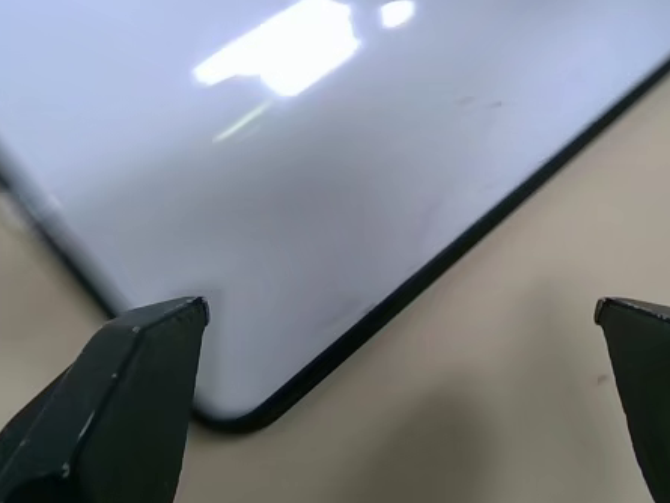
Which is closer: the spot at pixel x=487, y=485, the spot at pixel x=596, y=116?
The spot at pixel x=487, y=485.
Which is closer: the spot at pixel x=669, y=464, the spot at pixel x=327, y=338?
The spot at pixel x=669, y=464.
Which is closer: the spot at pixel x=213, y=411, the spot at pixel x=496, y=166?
The spot at pixel x=213, y=411.
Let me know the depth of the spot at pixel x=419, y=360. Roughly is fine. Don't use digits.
Five inches.
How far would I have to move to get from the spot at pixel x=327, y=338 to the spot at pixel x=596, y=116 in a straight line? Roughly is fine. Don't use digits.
Four inches.
